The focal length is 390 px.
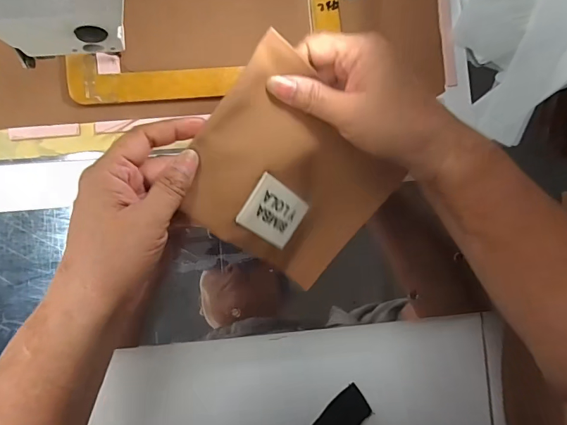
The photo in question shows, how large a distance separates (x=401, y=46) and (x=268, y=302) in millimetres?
465

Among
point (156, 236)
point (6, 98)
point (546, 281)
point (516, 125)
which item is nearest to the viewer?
point (156, 236)

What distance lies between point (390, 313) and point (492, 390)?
0.159m

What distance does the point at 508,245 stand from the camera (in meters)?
0.265

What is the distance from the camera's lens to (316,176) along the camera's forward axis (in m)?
0.310

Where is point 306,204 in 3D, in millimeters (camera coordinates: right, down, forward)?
(17, -6, 317)

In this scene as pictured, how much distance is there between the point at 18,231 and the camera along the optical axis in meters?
0.311

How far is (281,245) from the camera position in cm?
31.6

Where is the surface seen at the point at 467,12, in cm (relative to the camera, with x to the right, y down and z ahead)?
(16.6, -18.3, 37.6)

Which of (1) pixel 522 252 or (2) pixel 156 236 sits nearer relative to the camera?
(2) pixel 156 236

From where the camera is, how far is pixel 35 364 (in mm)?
198

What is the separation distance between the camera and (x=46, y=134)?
0.314m

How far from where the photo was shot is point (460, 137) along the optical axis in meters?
0.260

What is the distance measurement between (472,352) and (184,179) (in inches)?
12.81

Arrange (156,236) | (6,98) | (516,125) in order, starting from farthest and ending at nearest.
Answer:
(516,125) → (6,98) → (156,236)

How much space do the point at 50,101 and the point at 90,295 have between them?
20.1 centimetres

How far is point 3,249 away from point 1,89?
5.31 inches

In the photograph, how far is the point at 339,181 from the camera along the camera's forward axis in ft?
1.062

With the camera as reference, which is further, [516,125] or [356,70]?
[516,125]

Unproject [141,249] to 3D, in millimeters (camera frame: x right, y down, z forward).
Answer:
(-82, 21, 221)

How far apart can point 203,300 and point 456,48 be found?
55.8 cm

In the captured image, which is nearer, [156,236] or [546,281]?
[156,236]

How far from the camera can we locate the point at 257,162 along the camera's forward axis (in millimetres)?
277
